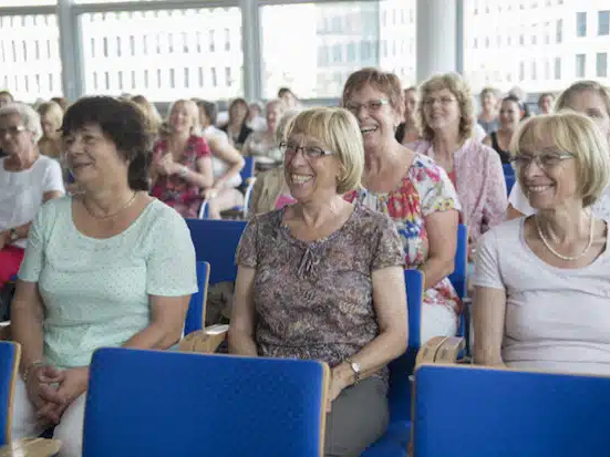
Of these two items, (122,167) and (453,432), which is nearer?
(453,432)

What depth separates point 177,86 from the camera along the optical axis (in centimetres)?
1292

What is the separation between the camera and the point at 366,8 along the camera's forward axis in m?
12.0

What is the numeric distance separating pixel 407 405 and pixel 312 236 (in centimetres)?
53

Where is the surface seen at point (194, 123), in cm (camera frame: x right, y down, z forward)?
(-70, -66, 543)

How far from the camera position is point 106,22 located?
12959 mm

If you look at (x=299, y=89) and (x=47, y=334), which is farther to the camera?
(x=299, y=89)

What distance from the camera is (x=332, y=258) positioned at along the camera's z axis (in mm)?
2221

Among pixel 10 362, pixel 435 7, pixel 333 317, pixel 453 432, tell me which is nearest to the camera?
pixel 453 432

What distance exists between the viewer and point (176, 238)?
2.38m

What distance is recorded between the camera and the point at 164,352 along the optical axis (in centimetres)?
169

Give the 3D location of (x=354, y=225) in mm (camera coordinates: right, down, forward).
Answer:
(131, -9, 2264)

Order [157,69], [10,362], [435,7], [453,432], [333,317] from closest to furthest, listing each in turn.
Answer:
[453,432] < [10,362] < [333,317] < [435,7] < [157,69]

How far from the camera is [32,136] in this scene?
166 inches

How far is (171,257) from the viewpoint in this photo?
2355 millimetres

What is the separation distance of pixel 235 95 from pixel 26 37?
3.42 meters

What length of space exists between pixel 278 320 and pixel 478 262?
541mm

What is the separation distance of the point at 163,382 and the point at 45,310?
930 mm

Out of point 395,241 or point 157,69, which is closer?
point 395,241

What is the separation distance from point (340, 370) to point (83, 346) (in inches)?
29.1

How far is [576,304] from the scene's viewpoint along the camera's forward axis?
214cm

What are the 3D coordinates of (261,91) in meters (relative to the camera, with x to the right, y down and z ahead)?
(-0.64, -2.02, 12.68)

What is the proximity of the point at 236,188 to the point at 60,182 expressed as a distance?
2024mm
